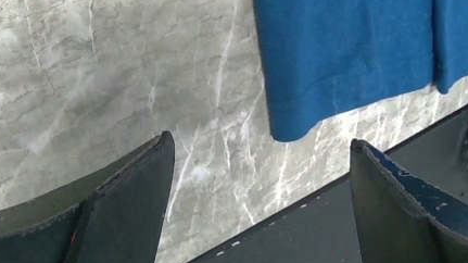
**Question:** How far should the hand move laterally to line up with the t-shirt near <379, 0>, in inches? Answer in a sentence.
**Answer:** Measured sideways from the fingers, the position of the t-shirt near <379, 0> is 2.9 in right.

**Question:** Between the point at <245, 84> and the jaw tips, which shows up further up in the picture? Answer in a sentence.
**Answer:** In the picture, the point at <245, 84> appears further up.

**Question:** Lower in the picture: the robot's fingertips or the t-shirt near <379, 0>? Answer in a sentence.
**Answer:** The robot's fingertips are lower in the picture.

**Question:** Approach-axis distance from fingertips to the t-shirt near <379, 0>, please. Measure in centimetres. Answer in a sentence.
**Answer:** The fingertips would draw level with the t-shirt near <379, 0> after a forward move of 15.4 cm.

